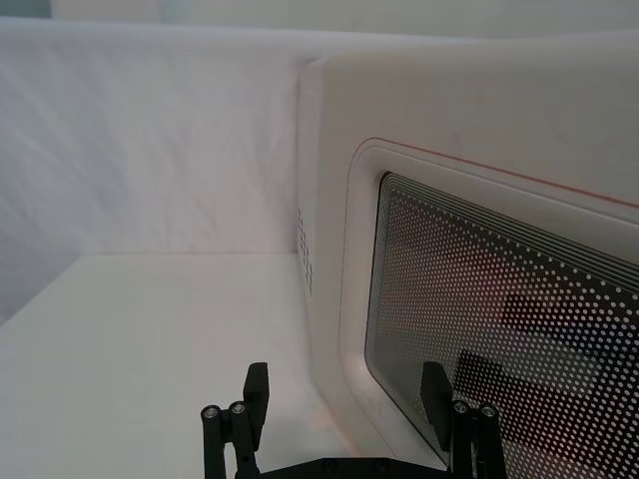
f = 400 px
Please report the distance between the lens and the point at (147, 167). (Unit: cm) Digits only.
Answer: 51.4
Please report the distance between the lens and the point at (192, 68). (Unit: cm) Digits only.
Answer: 47.0
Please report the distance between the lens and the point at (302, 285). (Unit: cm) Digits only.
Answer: 49.2
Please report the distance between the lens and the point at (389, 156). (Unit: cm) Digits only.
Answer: 18.8
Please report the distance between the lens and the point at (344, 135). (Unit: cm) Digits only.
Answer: 22.0
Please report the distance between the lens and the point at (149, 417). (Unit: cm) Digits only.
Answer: 29.5
